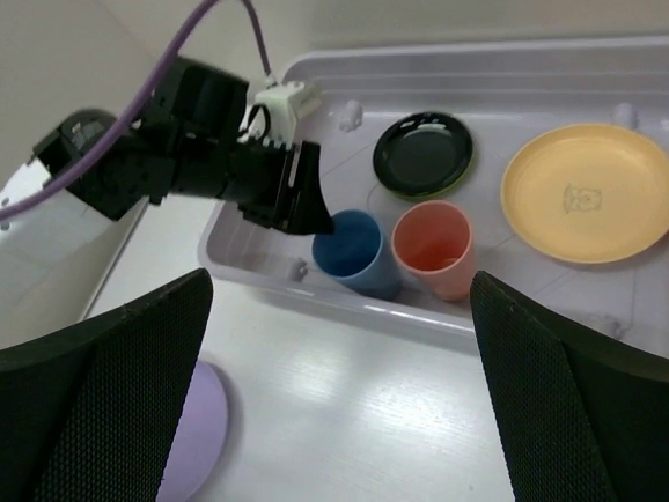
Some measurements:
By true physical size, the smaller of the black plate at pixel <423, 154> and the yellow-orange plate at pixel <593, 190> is the black plate.
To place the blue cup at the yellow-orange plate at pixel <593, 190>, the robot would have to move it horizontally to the right in the image.
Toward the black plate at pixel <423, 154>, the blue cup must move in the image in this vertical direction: up.
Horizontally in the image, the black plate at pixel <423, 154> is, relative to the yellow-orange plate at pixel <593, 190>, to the left.
